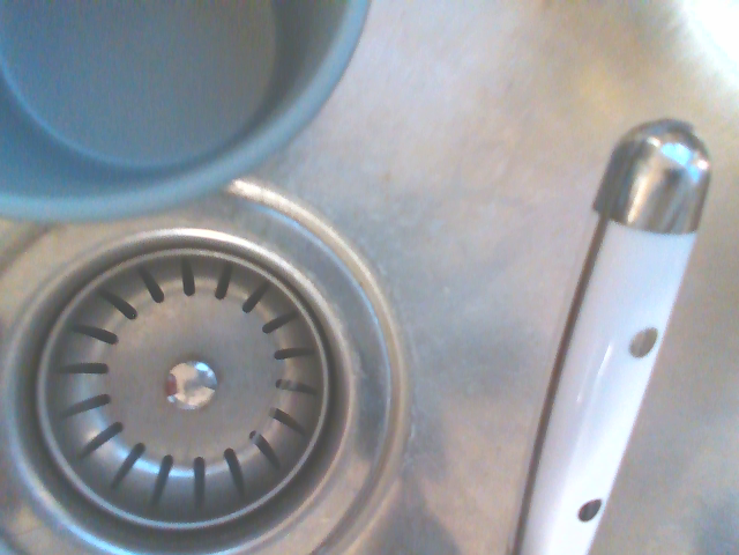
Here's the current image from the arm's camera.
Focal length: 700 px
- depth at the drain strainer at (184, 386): 0.20 meters.
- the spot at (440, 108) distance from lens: 0.20 meters.
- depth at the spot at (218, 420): 0.21 meters.
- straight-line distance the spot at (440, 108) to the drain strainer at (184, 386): 0.11 meters.
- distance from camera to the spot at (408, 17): 0.19 meters.
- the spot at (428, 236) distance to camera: 0.20 meters.
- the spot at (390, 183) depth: 0.20 meters.
